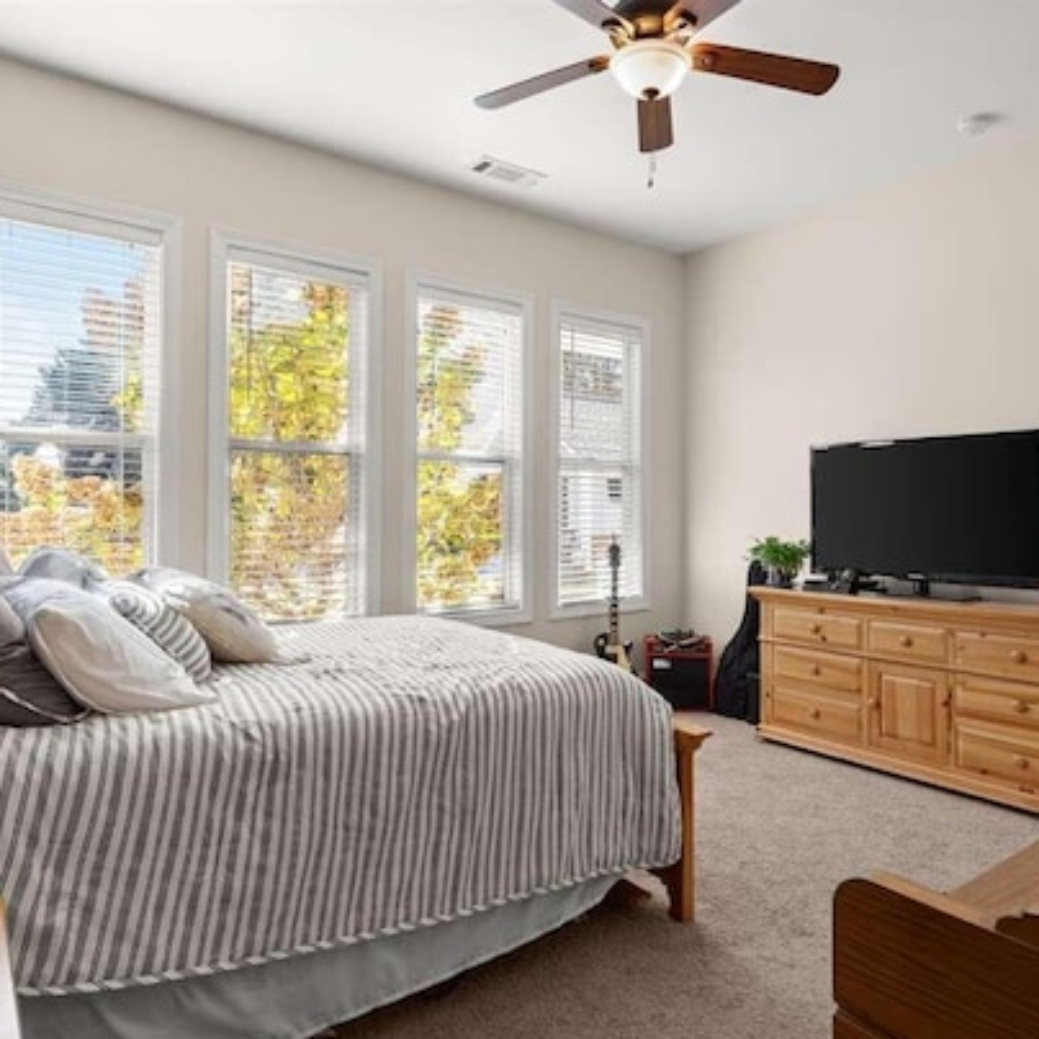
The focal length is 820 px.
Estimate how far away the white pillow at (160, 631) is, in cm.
226.2
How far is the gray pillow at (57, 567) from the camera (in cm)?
257.6
